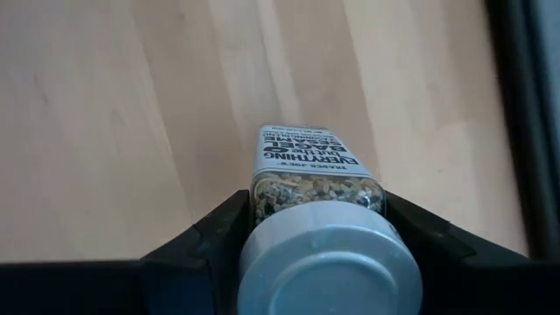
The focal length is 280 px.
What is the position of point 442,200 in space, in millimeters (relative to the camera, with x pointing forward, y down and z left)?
(208, 31, -119)

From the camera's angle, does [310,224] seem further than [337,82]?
No

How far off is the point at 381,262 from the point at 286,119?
0.144 m

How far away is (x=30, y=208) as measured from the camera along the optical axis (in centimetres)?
19.5

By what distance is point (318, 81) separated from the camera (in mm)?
196

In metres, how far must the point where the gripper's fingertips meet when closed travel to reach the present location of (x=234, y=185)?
0.100

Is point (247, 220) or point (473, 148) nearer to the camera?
point (247, 220)

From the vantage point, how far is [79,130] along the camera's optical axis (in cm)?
19.2

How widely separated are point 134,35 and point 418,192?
226 mm

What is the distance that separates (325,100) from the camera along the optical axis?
19.8 cm

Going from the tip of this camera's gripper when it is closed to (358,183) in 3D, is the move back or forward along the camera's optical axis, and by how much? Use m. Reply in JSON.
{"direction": "back", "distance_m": 0.020}

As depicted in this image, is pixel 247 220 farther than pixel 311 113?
No

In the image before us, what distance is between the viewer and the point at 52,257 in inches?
7.81

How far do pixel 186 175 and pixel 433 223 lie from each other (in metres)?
0.161

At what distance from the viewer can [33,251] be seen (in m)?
0.197

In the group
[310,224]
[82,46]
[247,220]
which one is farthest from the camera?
[82,46]

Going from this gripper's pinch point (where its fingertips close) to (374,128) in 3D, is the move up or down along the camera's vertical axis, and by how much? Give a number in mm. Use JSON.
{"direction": "up", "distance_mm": 40}

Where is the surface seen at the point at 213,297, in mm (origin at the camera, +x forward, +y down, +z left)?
(69, 34, 16)

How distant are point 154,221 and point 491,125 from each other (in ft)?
0.825

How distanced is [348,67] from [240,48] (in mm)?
75

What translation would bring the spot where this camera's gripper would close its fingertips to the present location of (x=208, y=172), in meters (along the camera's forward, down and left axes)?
(0.089, -0.009, 0.060)

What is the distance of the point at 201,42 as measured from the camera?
191mm

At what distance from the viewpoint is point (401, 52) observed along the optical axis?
0.197m

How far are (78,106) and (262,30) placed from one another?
134 mm

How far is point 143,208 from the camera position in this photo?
19.8 cm

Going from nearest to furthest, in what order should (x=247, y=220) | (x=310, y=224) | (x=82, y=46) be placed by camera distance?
(x=310, y=224) → (x=247, y=220) → (x=82, y=46)

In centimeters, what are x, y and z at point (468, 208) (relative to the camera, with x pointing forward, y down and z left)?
(21.0, 3.7, -14.0)
